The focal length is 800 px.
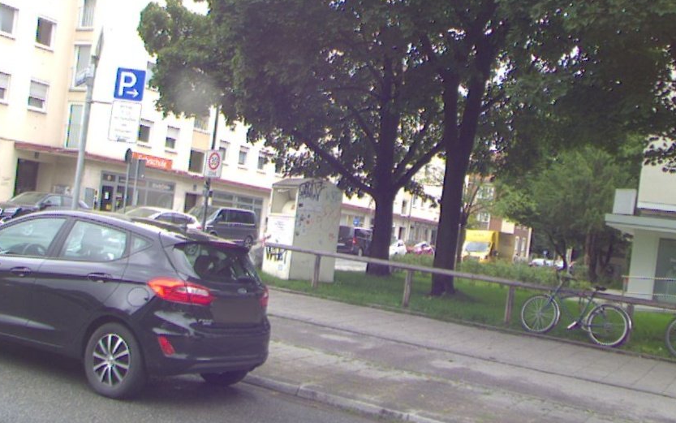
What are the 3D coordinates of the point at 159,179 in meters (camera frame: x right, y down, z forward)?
(-9.14, -1.56, 40.71)

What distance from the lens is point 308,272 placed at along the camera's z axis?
1692 centimetres

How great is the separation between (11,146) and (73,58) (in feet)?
16.8

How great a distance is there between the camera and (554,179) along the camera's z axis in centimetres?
4182

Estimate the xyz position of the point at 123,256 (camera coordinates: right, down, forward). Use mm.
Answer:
(-1819, 363, 6729)

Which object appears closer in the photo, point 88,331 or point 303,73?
point 88,331

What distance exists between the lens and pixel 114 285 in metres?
6.60

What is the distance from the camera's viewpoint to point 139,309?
6418 mm

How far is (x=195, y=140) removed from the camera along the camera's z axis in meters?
43.1

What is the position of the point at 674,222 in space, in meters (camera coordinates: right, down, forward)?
(10.51, 0.33, 25.30)

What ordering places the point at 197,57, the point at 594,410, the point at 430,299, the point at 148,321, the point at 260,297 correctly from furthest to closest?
the point at 197,57, the point at 430,299, the point at 594,410, the point at 260,297, the point at 148,321

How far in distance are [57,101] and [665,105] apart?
1194 inches

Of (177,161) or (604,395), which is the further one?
(177,161)

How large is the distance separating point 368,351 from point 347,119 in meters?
14.6

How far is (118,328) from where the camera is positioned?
6495mm

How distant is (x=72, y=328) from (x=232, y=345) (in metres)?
1.35

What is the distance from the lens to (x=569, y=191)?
131 feet

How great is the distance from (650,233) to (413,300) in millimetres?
14337

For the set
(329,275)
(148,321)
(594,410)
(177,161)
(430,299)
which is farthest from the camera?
(177,161)

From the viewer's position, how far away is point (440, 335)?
11921 millimetres

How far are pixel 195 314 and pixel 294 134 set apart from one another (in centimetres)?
1515

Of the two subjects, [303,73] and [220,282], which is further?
[303,73]

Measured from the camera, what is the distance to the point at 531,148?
24.4m
